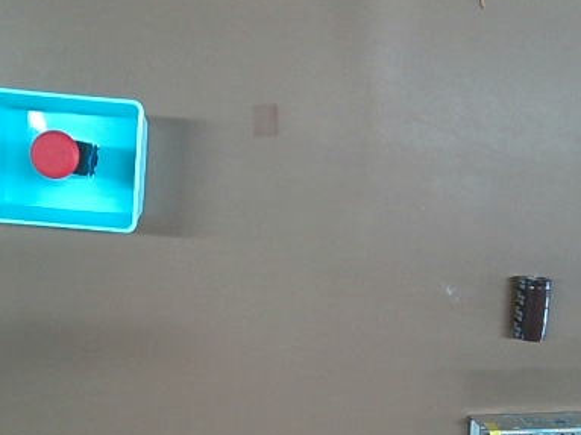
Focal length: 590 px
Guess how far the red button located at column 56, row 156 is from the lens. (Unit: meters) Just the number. 0.468
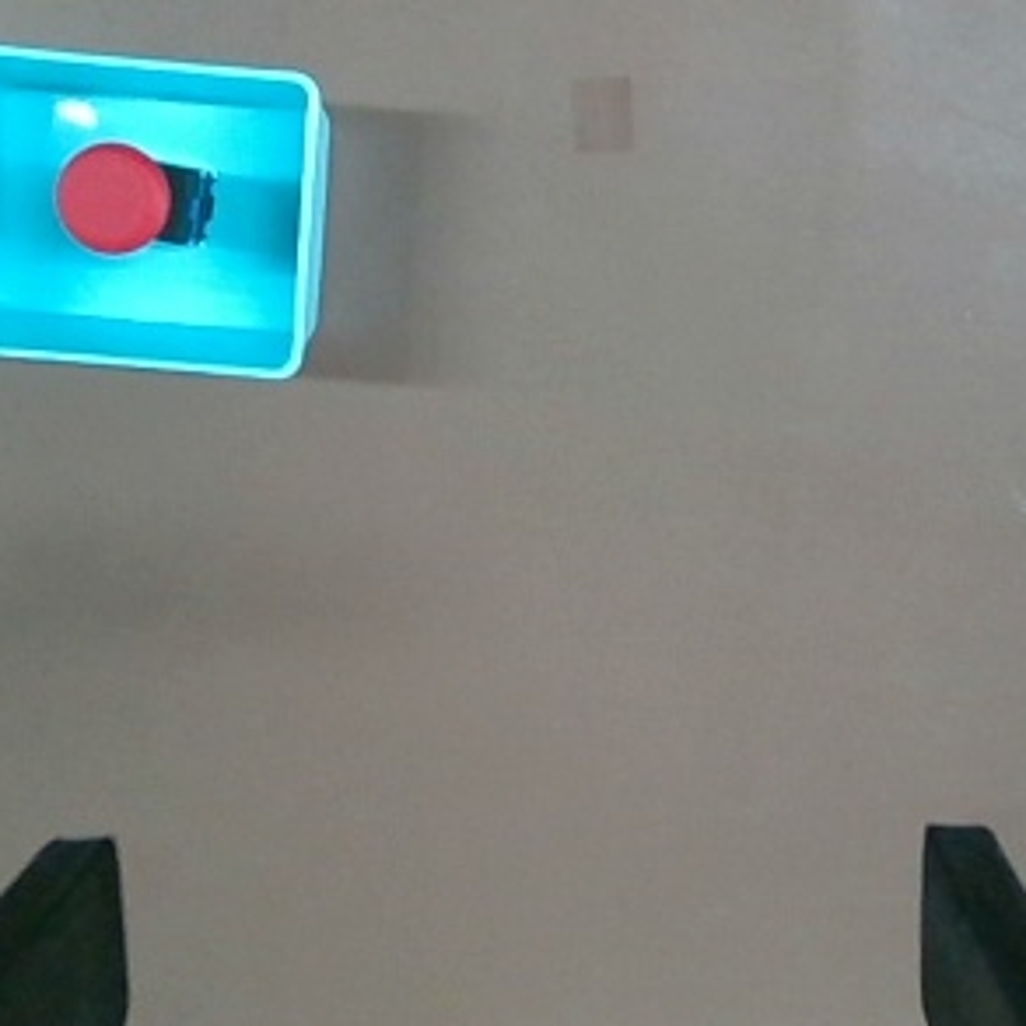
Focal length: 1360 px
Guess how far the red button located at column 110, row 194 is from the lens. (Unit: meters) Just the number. 0.465
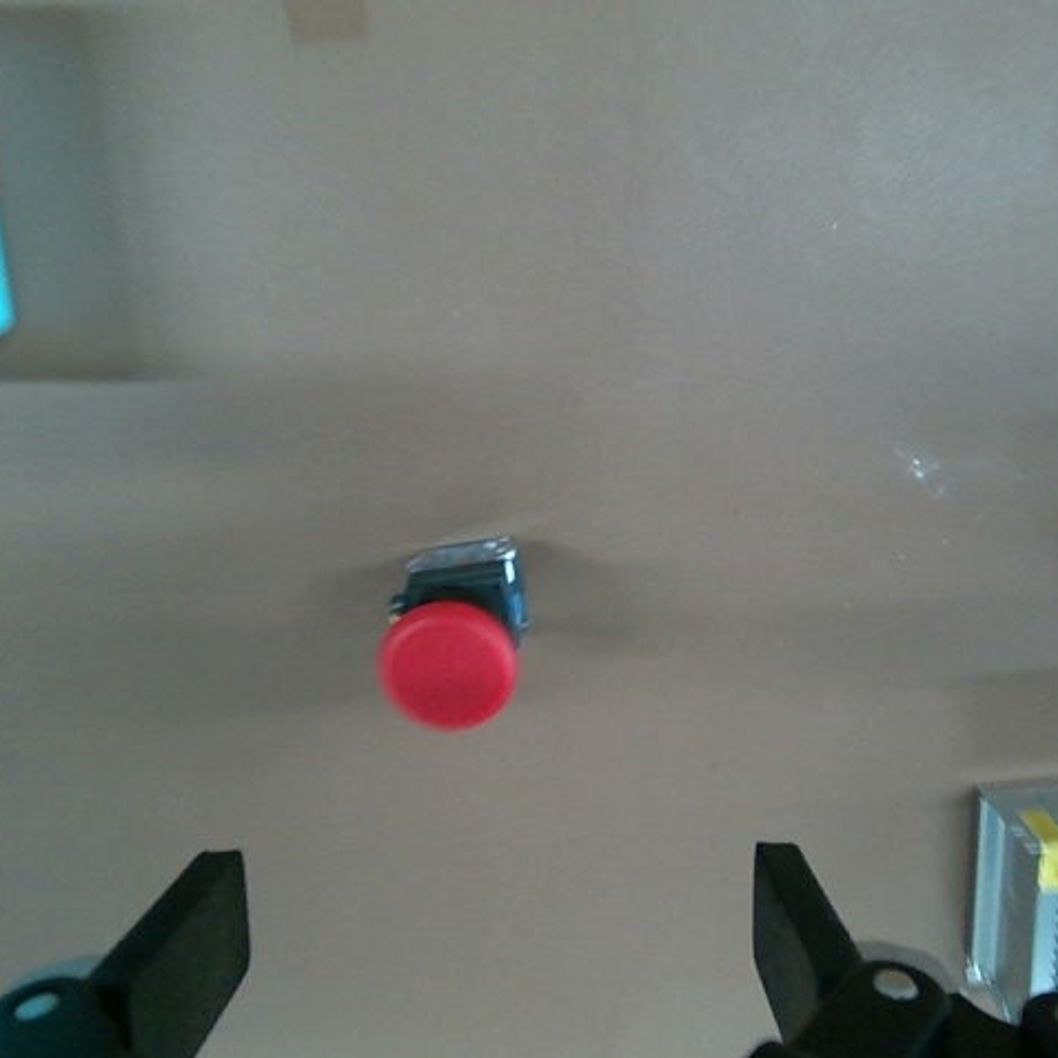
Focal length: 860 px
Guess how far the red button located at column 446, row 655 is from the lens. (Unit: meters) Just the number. 0.237
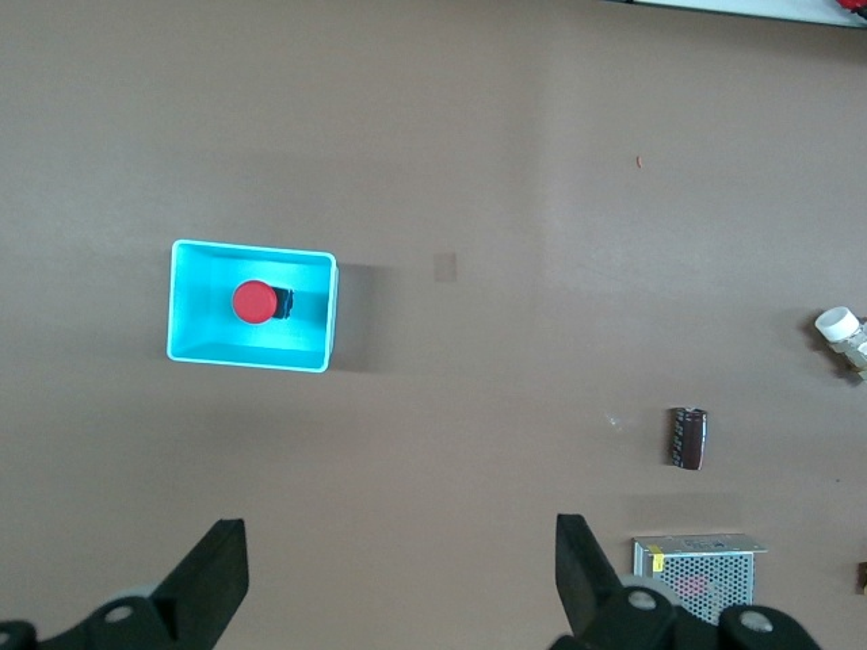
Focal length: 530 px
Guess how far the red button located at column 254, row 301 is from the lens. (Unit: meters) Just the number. 0.459
